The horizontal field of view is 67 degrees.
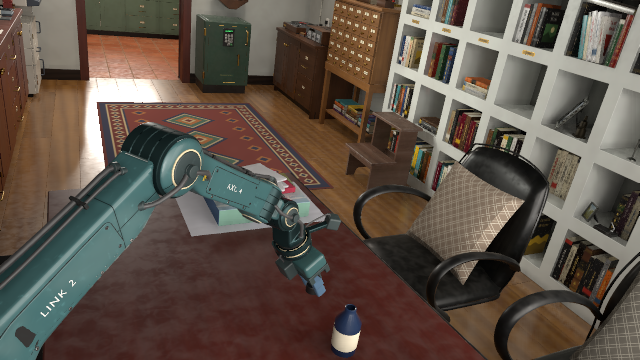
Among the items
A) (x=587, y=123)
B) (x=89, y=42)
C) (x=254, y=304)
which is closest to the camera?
(x=254, y=304)

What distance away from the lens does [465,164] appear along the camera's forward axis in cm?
207.1

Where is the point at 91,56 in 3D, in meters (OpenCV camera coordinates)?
(-2.917, -1.577, 6.223)

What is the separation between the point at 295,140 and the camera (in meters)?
4.367

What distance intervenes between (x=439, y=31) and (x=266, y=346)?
112.69 inches

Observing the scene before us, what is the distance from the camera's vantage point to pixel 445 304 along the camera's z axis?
1751 mm

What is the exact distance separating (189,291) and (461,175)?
1.256 meters

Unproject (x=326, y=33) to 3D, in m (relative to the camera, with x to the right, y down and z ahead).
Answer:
(0.063, -1.411, 4.693)

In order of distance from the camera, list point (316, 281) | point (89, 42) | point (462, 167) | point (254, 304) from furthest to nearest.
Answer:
point (89, 42)
point (462, 167)
point (254, 304)
point (316, 281)

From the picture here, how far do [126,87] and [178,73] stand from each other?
736 millimetres

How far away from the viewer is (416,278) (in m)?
1.807

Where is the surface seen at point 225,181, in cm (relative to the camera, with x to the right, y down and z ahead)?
(-12.6, 0.2, 65.2)

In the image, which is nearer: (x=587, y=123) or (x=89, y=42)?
(x=587, y=123)

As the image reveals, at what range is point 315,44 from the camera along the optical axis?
4.767 metres

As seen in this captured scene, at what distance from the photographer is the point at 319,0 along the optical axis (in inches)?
222.48

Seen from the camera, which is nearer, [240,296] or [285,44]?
[240,296]

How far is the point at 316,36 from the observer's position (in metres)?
4.790

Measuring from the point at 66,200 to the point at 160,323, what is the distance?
2.065 feet

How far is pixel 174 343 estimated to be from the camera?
3.233ft

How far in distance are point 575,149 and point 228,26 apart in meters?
3.775

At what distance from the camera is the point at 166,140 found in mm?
528

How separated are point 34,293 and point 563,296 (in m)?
1.483

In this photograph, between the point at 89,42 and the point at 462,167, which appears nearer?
the point at 462,167
